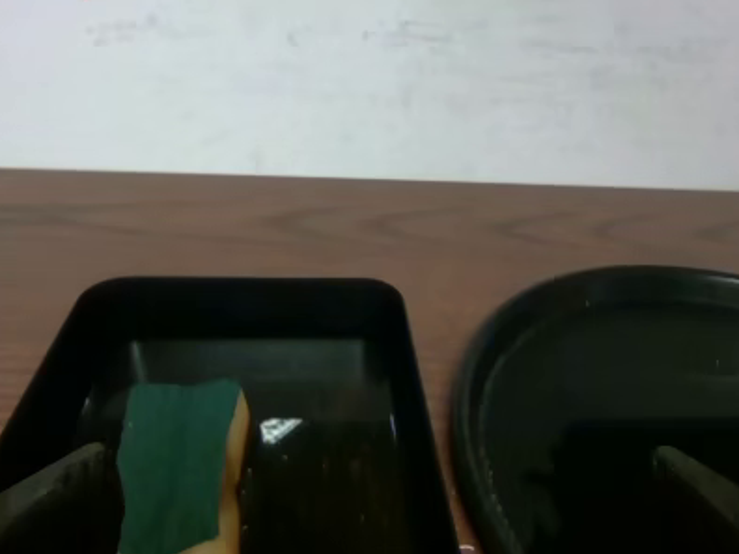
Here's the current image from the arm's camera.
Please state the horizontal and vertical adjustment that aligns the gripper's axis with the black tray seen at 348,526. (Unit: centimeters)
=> To line the gripper up with the black tray seen at 348,526 in its own frame, it should move 1.4 centimeters to the left and 15.4 centimeters down.
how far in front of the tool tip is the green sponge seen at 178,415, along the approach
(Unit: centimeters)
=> It's 15.7 centimeters.
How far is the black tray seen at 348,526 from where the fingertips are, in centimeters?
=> Around 19.7 centimeters to the black tray seen at 348,526.
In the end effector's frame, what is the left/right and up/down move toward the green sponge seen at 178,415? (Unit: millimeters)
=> The alignment correction needed for the green sponge seen at 178,415 in the end effector's frame is 96 millimeters to the left and 121 millimeters down.
